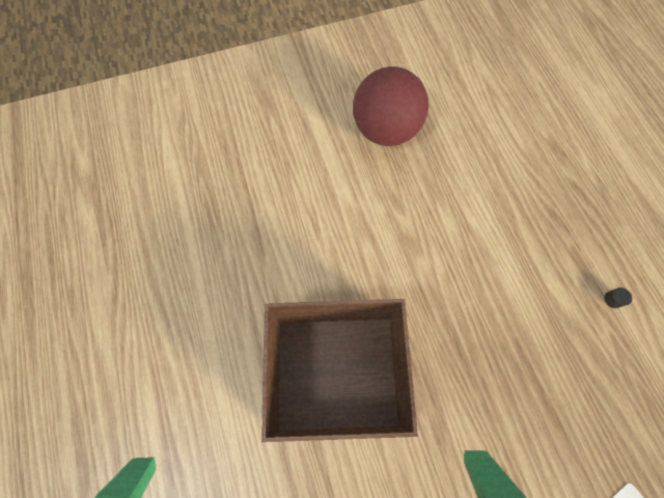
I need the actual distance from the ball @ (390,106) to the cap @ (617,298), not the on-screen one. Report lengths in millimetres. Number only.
237

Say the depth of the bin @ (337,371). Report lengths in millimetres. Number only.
319

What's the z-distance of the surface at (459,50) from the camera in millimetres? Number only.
432

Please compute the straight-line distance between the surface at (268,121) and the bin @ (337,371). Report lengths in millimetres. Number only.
243

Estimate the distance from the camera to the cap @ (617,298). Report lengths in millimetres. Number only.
329

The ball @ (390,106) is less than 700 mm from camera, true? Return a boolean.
true

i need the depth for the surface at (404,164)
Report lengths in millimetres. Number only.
385

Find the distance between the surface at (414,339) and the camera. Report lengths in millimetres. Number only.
330

